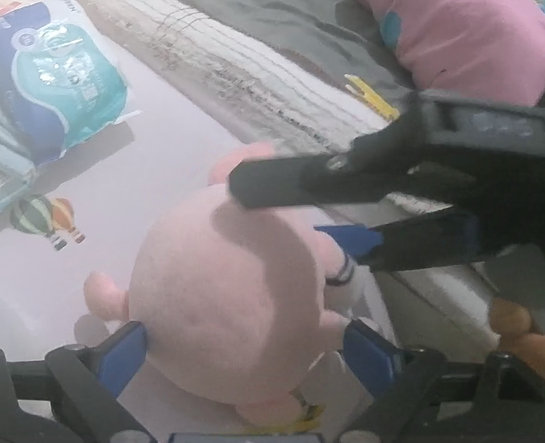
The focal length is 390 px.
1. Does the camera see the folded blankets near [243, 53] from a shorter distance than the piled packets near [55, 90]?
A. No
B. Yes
A
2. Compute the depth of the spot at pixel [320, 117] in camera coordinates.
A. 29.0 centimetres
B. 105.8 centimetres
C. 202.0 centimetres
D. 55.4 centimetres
A
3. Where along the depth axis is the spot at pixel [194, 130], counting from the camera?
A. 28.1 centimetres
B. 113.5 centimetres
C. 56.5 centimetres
A
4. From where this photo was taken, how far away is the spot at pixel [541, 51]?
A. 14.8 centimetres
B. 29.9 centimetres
B
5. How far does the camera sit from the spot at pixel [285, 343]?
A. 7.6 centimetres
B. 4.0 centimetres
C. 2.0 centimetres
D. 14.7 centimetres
D
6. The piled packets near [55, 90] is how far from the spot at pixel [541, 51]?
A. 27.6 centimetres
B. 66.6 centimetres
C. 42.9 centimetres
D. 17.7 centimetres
C
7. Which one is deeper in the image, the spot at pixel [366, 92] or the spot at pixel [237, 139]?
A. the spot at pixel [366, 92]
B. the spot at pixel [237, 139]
A
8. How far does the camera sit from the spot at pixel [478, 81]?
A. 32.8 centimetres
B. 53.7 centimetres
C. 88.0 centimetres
A
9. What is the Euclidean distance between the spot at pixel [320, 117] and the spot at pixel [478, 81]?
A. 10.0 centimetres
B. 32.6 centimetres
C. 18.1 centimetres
C
